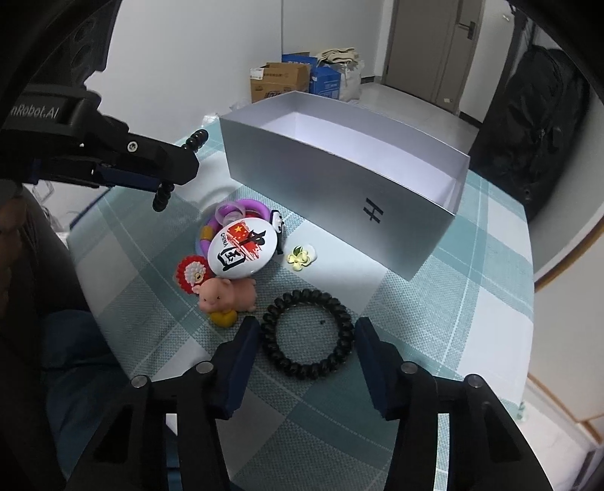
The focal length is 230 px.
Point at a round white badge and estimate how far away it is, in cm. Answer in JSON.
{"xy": [244, 246], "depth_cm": 12.2}
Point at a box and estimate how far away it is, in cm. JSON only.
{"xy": [365, 176], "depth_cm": 11.4}
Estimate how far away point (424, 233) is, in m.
0.114
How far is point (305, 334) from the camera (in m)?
0.126
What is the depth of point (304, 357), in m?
0.118
